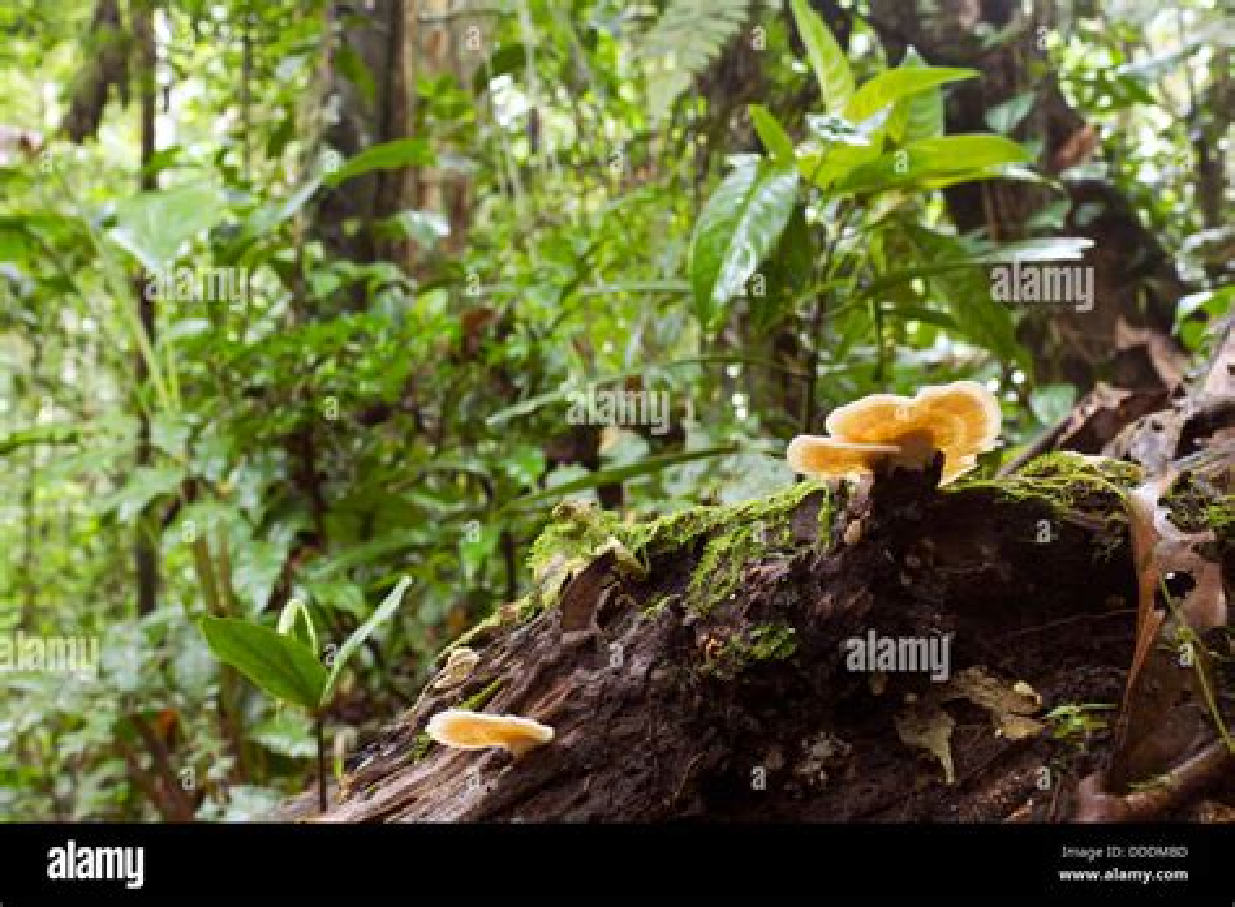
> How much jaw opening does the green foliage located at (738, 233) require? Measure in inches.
Approximately 1.9 in.
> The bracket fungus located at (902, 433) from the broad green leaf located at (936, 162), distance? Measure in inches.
Approximately 13.4 in.
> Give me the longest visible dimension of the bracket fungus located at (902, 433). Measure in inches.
Approximately 3.8 in.
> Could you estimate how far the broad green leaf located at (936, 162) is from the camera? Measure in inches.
Approximately 40.4 in.
